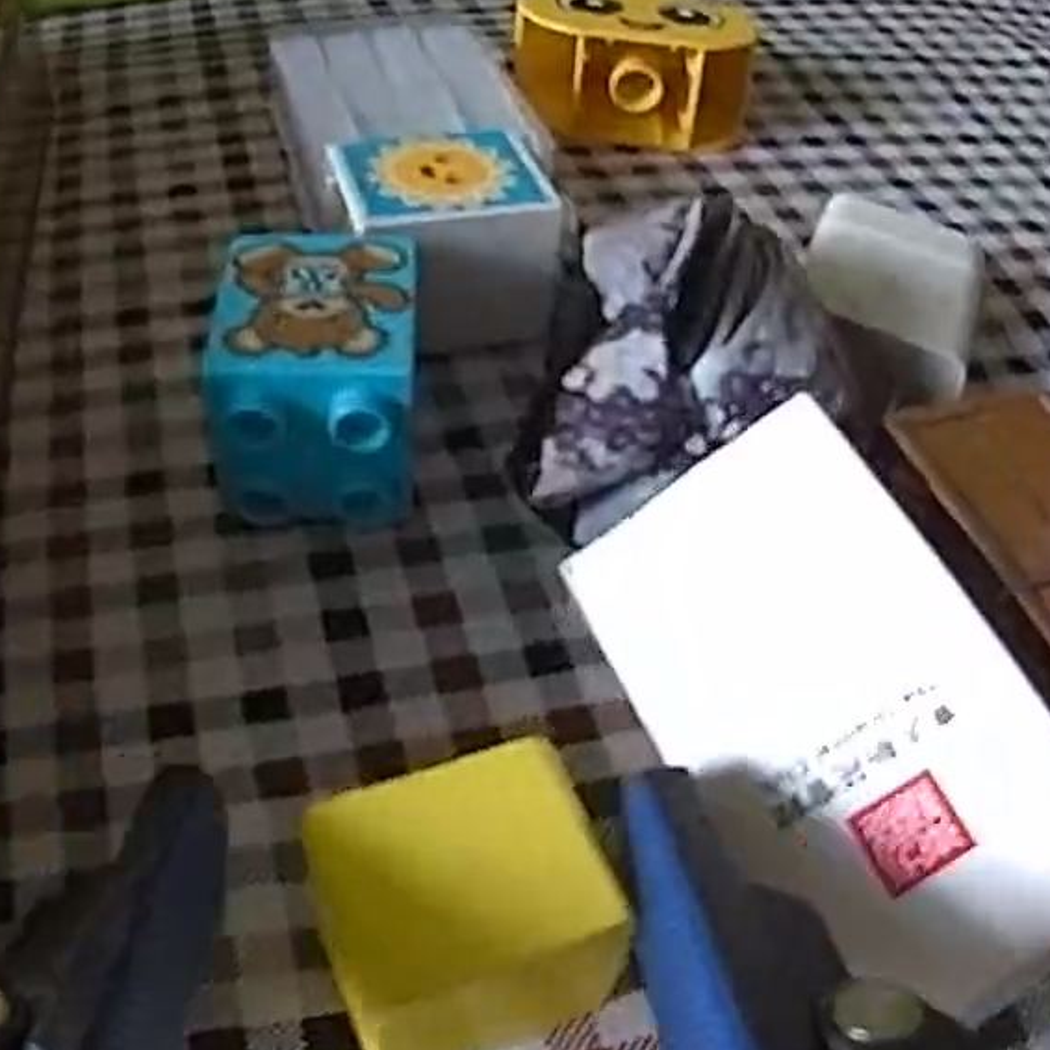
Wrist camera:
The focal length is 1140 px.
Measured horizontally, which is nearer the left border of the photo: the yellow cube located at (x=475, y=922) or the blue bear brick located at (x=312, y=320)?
the blue bear brick
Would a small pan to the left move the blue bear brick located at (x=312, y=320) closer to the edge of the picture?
no
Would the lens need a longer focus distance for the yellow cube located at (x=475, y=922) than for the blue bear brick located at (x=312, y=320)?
no
